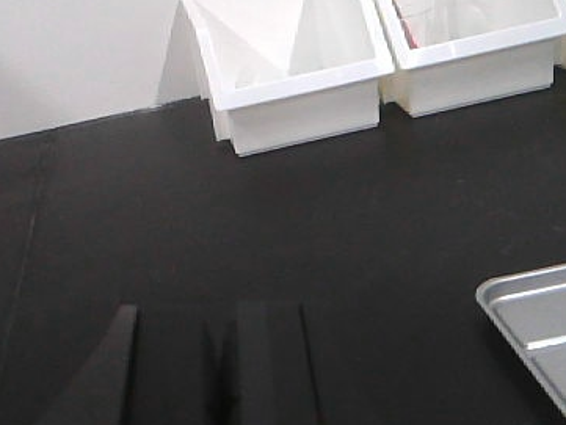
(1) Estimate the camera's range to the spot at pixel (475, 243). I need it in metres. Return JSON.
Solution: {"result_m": 0.491}
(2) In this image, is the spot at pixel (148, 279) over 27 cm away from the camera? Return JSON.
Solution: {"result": true}
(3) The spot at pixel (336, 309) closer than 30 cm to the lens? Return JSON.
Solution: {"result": false}
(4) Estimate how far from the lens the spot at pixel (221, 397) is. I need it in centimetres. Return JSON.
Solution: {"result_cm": 9.5}
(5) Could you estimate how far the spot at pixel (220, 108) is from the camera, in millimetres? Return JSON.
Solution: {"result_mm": 624}
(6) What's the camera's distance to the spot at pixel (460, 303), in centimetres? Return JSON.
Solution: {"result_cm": 43.7}
